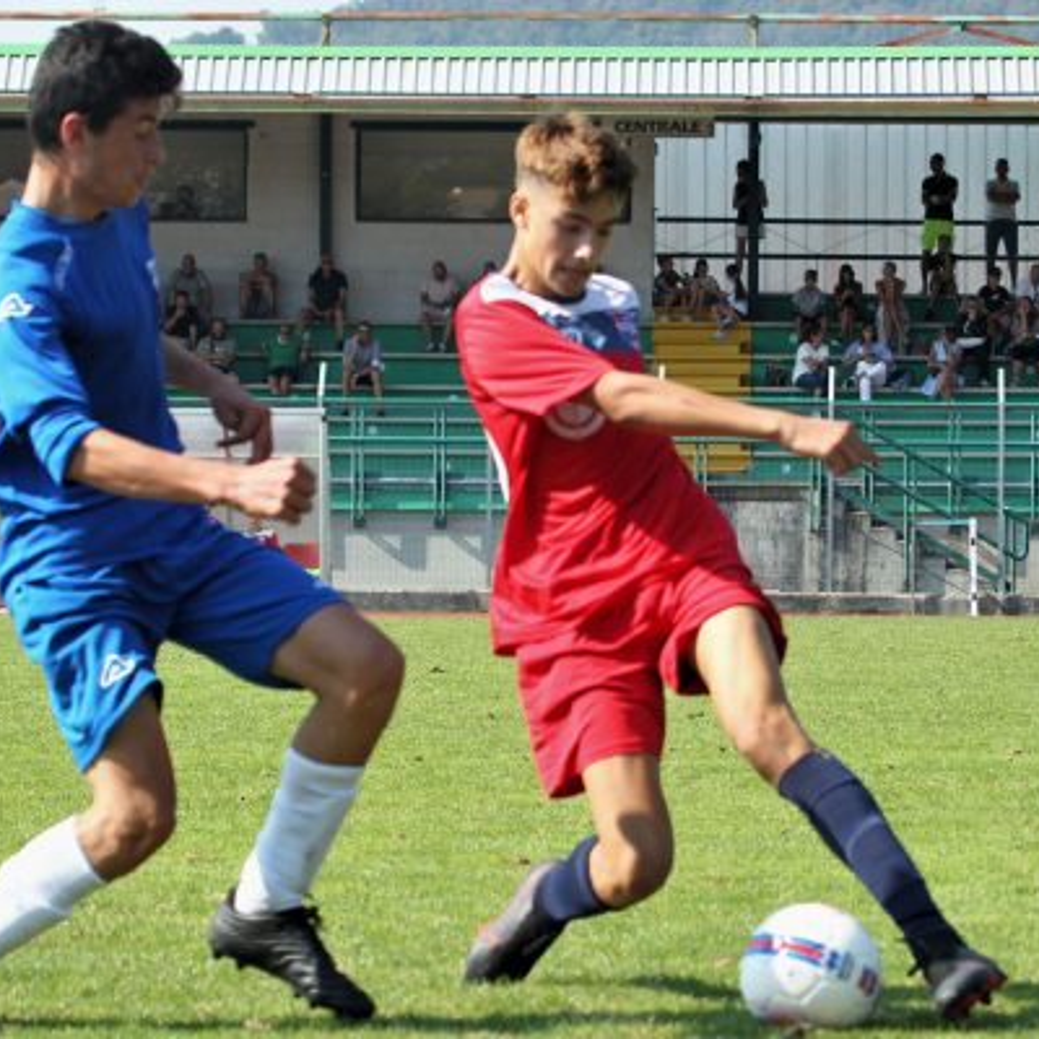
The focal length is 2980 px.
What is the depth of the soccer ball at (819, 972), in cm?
635.5
